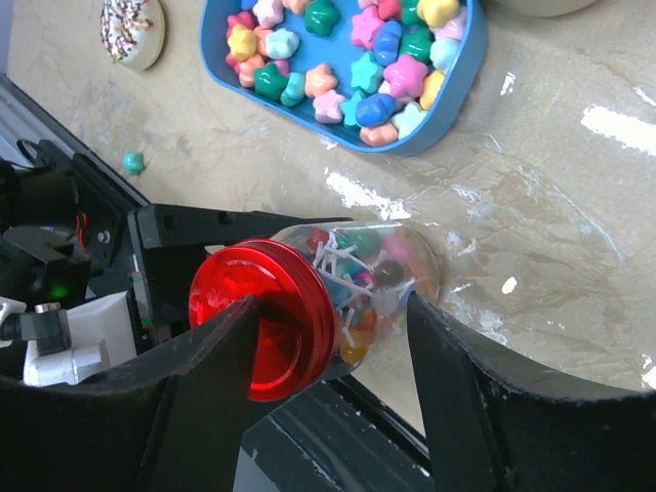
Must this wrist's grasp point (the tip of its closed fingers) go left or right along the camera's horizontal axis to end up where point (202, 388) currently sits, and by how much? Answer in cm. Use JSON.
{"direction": "left", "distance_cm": 2.7}

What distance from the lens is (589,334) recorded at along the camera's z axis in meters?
0.207

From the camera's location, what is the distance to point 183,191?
0.373 meters

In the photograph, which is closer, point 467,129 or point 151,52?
point 467,129

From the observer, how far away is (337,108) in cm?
25.3

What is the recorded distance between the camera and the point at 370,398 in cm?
28.4

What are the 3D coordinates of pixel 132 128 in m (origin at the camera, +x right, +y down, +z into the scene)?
(-0.207, -0.126, 0.408)

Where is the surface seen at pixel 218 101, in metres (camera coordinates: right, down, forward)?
(-0.098, -0.126, 0.336)

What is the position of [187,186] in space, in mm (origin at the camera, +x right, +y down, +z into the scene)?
(-137, -61, 369)

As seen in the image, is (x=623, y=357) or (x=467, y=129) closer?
(x=623, y=357)

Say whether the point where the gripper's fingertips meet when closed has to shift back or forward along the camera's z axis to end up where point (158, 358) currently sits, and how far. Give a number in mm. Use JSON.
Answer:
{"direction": "back", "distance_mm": 63}

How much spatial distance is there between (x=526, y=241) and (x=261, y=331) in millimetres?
153

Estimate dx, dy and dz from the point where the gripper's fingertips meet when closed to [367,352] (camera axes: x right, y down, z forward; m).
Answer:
(0.016, 0.028, 0.035)

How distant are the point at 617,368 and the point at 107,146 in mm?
491

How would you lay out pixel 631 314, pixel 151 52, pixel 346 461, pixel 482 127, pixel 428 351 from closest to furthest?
1. pixel 428 351
2. pixel 631 314
3. pixel 482 127
4. pixel 346 461
5. pixel 151 52

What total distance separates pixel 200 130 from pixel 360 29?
0.583 feet

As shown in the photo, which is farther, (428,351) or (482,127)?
(482,127)

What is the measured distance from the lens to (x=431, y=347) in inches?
4.48

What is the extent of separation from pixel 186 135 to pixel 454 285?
0.889 ft

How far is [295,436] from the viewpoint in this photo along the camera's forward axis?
1.041 feet

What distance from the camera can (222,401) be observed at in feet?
0.329

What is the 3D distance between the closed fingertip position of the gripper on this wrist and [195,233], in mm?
99

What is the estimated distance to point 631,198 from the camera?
0.629ft

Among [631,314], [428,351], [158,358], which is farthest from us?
[631,314]

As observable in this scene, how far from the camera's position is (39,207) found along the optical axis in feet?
1.368

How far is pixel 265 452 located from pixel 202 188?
0.234m

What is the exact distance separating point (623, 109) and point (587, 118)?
0.015 m
